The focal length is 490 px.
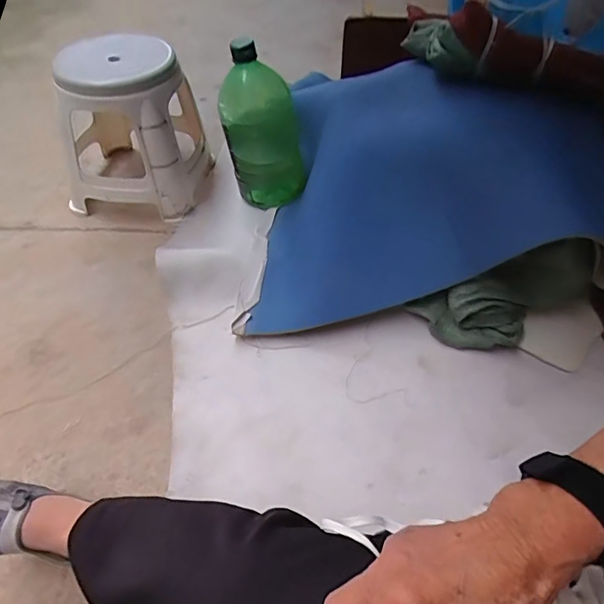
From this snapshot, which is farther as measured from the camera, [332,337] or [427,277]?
[427,277]

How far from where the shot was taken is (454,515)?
0.715m

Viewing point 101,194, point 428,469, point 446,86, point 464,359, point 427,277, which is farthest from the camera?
point 427,277

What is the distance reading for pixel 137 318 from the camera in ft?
3.065

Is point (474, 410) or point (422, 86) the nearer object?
point (474, 410)

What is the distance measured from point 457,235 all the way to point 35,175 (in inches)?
43.67

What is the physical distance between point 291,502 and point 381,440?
0.171m

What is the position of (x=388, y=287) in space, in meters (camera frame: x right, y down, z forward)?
(0.225, -0.038, 1.280)

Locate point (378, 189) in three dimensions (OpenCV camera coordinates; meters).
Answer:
(0.176, -0.259, 1.138)

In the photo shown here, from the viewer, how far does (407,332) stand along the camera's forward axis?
0.919 m

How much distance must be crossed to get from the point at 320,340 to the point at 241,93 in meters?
0.548

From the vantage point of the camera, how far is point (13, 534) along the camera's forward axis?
1.963ft

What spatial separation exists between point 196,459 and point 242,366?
18.4 cm

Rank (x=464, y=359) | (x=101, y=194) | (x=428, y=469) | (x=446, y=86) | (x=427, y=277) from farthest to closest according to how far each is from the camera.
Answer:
(x=427, y=277), (x=101, y=194), (x=446, y=86), (x=464, y=359), (x=428, y=469)

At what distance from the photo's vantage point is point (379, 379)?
2.815 ft

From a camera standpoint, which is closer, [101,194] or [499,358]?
[499,358]

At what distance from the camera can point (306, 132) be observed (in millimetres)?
1201

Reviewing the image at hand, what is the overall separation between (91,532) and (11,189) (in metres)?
1.053

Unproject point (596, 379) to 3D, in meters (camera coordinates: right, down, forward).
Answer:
(0.521, 0.138, 0.875)

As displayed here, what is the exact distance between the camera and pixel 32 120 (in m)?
1.596

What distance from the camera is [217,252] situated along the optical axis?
1052 mm

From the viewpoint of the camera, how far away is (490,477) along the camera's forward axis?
741mm

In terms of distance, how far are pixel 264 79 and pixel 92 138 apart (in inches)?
23.67
